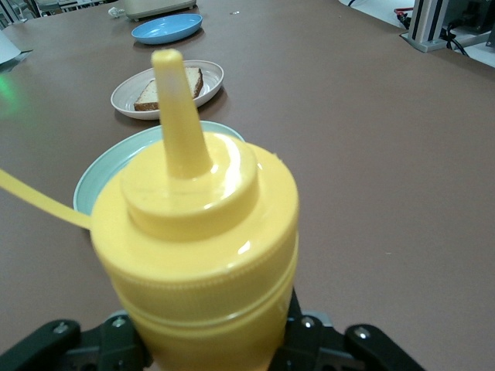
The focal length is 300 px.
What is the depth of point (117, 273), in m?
0.07
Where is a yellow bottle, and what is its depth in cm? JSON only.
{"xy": [195, 223], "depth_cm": 7.1}
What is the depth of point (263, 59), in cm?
59.8
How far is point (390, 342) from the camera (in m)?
0.10
